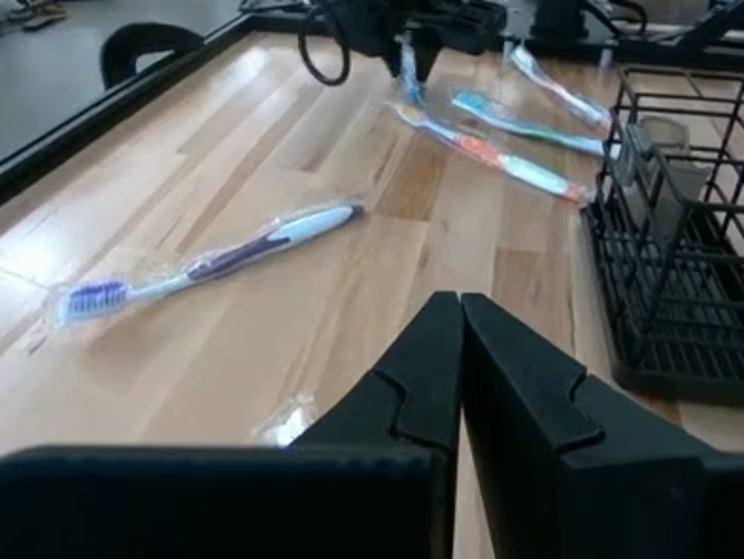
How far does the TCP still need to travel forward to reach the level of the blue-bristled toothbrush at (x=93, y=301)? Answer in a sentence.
Ignoring sideways offset, the blue-bristled toothbrush at (x=93, y=301) is ahead of the fingertips along the tool axis by 17.5 cm.
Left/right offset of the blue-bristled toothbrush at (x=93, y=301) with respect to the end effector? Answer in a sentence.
Taken left-right from the claw, the blue-bristled toothbrush at (x=93, y=301) is located 16.5 cm to the left.
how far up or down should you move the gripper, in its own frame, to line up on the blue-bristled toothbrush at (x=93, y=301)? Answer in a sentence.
The TCP, moving up or down in the gripper frame to center on the blue-bristled toothbrush at (x=93, y=301), needs to go 8.4 cm down.
